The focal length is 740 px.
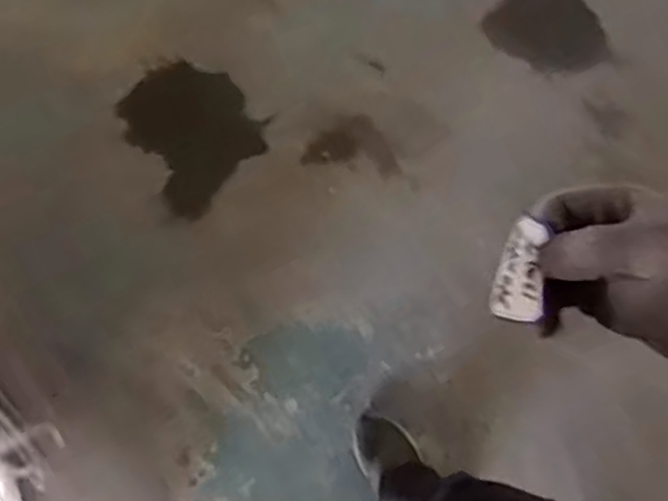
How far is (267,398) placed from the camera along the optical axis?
4.968 feet

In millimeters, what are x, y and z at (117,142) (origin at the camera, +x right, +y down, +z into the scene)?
(-515, -257, 1769)

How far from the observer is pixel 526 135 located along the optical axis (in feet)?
6.061

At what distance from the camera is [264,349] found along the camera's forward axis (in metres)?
1.551

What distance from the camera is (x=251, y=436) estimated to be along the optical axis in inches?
58.62

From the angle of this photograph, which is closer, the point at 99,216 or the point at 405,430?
the point at 405,430

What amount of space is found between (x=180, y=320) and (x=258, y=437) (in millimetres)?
315

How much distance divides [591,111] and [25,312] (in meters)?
1.357

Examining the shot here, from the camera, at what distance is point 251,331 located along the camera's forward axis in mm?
1593

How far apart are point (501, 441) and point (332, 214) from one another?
0.595 meters

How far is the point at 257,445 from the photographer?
148.2 cm

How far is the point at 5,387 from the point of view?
1496 mm

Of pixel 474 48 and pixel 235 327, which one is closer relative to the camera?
pixel 235 327

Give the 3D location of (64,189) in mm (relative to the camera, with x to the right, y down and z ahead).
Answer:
(-614, -139, 1693)

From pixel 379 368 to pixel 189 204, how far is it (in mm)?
574

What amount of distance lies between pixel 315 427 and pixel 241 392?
16.9 cm

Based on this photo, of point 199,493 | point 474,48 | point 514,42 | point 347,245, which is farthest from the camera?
point 514,42

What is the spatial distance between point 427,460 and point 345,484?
0.175 meters

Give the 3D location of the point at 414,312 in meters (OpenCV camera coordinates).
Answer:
(0.172, 0.133, 1.588)

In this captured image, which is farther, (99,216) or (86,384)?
(99,216)

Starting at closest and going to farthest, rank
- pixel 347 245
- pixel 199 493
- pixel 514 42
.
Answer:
pixel 199 493
pixel 347 245
pixel 514 42

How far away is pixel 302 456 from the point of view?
4.808 ft

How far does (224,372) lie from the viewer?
1.546 m
